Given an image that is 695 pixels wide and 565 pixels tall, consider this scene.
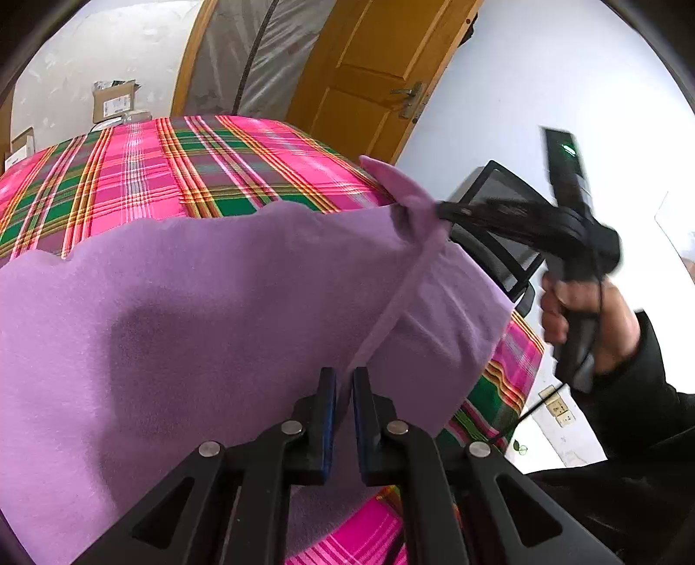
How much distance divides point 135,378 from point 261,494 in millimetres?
92

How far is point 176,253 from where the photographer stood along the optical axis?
0.456 feet

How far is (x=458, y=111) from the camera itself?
0.90 meters

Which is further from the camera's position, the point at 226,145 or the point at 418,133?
the point at 418,133

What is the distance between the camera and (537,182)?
2.562 ft

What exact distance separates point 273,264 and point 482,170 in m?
1.09

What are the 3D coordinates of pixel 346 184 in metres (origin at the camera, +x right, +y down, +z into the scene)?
(0.003, -0.180, 0.372)

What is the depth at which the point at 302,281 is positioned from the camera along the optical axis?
0.579ft

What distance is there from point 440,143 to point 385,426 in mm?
1308

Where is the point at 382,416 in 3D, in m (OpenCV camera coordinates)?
(0.013, 0.040, 0.089)

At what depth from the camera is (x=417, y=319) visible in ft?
0.70

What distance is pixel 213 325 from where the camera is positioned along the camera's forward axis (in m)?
0.13

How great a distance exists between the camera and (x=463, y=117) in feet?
2.94

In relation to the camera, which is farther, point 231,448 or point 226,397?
point 226,397

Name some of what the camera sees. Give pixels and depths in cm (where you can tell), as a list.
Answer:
- lilac fleece cloth (196, 304): 12.9 cm
- wooden door (374, 74)

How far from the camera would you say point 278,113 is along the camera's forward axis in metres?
1.46

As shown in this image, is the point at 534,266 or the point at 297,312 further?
the point at 534,266

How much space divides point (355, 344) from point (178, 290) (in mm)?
111
